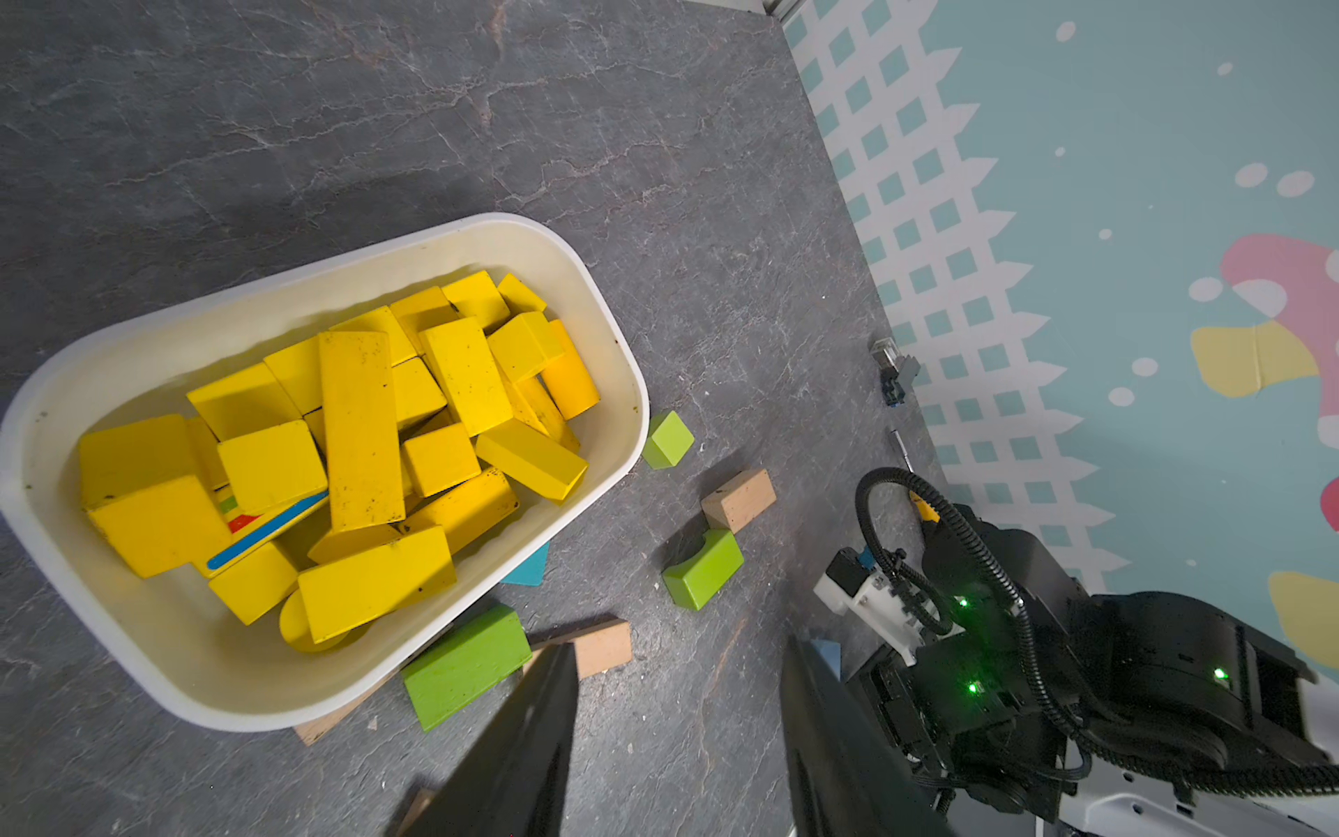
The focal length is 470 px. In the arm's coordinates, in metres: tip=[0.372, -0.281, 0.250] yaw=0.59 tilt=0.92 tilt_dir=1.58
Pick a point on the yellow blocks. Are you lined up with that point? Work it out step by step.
Yellow blocks: pixel (360, 428)
Going straight down, the gripper lands at: (472, 596)
Offset right in the image ≈ -0.055 m
Offset up in the image ≈ 0.074 m
Image right, in the arm's axes = (cos(yaw), sin(yaw)) = (cos(0.59), sin(0.59)) = (0.831, 0.556)
Image up, in the arm's axes = (-sin(yaw), cos(yaw)) = (-0.556, 0.831)
Move = offset right * image right + offset up * image up = -0.055 * (0.831, 0.556) + 0.074 * (-0.556, 0.831) = (-0.087, 0.031) m
New position = tip + move = (0.372, -0.281) + (-0.087, 0.031) = (0.285, -0.250) m
Distance to move = sqrt((-0.087)^2 + 0.031^2) = 0.092 m
Lined up (within 0.02 m)? 0.092 >= 0.02, so no
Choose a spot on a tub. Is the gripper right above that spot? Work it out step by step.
Tub: pixel (218, 689)
Going straight down, the gripper lands at: (472, 596)
Offset right in the image ≈ -0.087 m
Offset up in the image ≈ -0.027 m
Image right, in the arm's axes = (cos(yaw), sin(yaw)) = (cos(0.59), sin(0.59)) = (0.831, 0.556)
Image up, in the arm's axes = (-sin(yaw), cos(yaw)) = (-0.556, 0.831)
Move = offset right * image right + offset up * image up = -0.087 * (0.831, 0.556) + (-0.027) * (-0.556, 0.831) = (-0.057, -0.071) m
New position = tip + move = (0.372, -0.281) + (-0.057, -0.071) = (0.315, -0.352) m
Distance to move = sqrt((-0.057)^2 + (-0.071)^2) = 0.091 m
Lined up (within 0.02 m)? 0.091 >= 0.02, so no
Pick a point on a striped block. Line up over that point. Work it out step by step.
Striped block: pixel (269, 526)
Going straight down, the gripper lands at: (472, 596)
Offset right in the image ≈ -0.083 m
Offset up in the image ≈ 0.030 m
Image right, in the arm's axes = (cos(yaw), sin(yaw)) = (cos(0.59), sin(0.59)) = (0.831, 0.556)
Image up, in the arm's axes = (-sin(yaw), cos(yaw)) = (-0.556, 0.831)
Move = offset right * image right + offset up * image up = -0.083 * (0.831, 0.556) + 0.030 * (-0.556, 0.831) = (-0.086, -0.021) m
New position = tip + move = (0.372, -0.281) + (-0.086, -0.021) = (0.286, -0.302) m
Distance to move = sqrt((-0.086)^2 + (-0.021)^2) = 0.089 m
Lined up already (within 0.02 m)? 0.089 >= 0.02, so no
